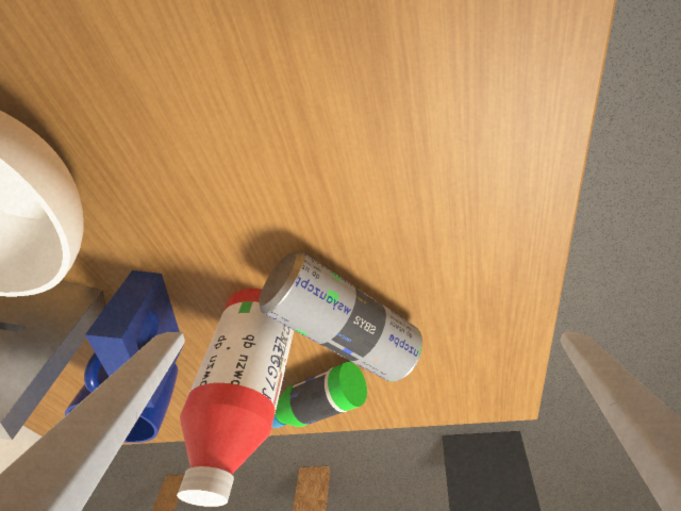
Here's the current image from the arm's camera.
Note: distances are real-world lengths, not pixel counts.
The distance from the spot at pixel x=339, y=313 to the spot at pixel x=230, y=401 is 0.092 m.
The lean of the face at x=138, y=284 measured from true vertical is 0°.
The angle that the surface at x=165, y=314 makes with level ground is 90°.
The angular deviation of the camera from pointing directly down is 42°.
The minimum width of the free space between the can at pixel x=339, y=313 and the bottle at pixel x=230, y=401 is 0.015 m.
